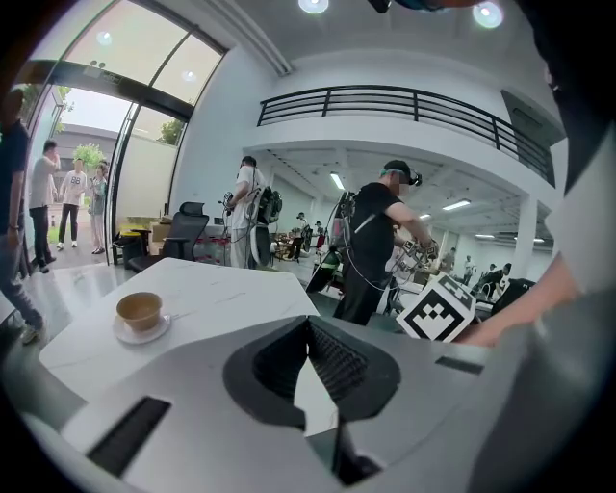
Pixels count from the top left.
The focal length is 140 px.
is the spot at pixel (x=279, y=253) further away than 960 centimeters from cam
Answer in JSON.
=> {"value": false}
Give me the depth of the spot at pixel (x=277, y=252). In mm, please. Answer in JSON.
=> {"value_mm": 4485}
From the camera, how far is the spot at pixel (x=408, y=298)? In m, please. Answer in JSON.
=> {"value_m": 0.91}
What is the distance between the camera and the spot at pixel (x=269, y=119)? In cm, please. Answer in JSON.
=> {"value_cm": 250}
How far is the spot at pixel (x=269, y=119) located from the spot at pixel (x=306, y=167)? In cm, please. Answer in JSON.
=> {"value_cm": 166}
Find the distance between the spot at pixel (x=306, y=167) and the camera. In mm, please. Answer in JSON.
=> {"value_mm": 3874}
